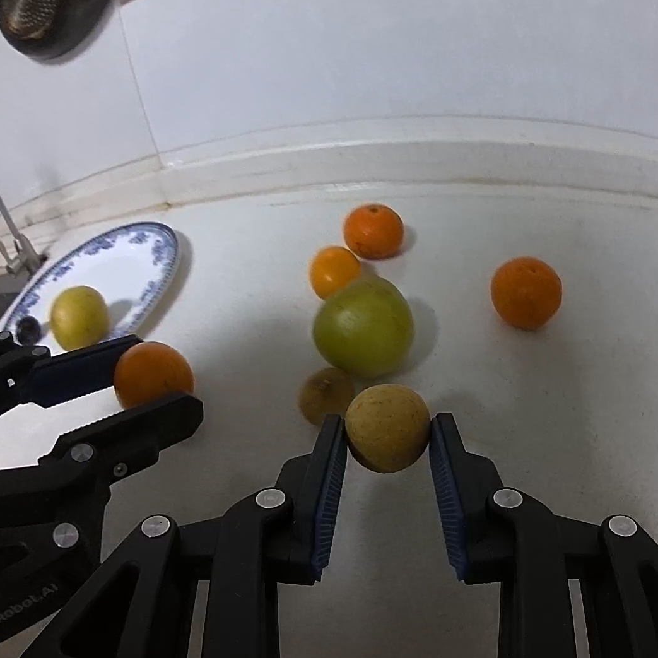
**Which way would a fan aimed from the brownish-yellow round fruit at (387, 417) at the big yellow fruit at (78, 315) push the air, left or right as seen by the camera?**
Left.

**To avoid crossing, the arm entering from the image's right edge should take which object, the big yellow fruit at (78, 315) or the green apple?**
The green apple.

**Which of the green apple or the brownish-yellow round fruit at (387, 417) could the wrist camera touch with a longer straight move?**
The green apple.

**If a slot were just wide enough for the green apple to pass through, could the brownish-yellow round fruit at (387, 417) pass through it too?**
Yes.

